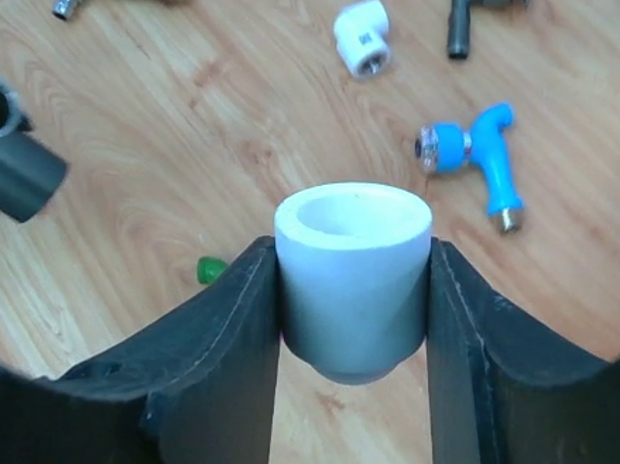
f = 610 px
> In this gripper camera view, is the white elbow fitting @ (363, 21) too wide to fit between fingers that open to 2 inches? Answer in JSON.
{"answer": false}
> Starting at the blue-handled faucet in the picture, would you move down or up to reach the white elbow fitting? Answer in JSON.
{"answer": "up"}
